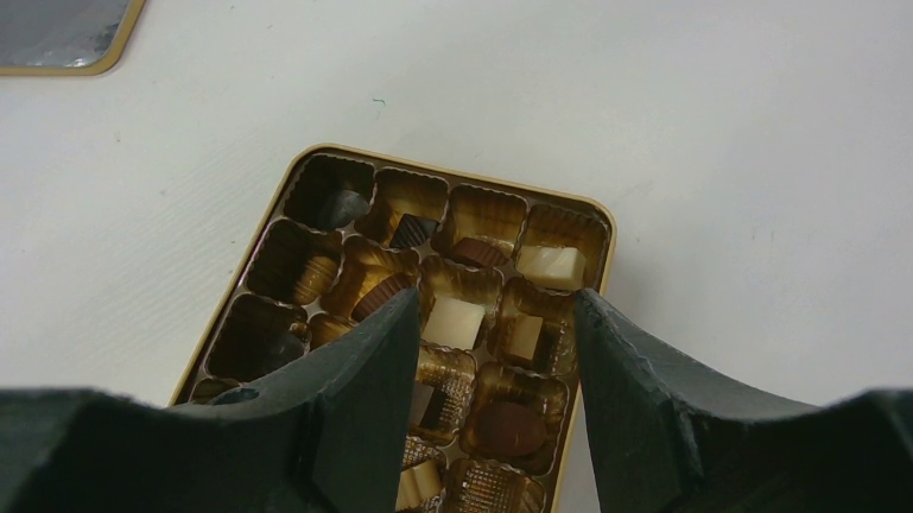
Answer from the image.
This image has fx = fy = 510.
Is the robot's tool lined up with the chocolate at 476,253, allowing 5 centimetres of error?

no

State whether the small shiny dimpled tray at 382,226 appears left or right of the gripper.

left

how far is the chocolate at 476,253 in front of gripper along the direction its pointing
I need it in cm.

roughly 8.7 centimetres

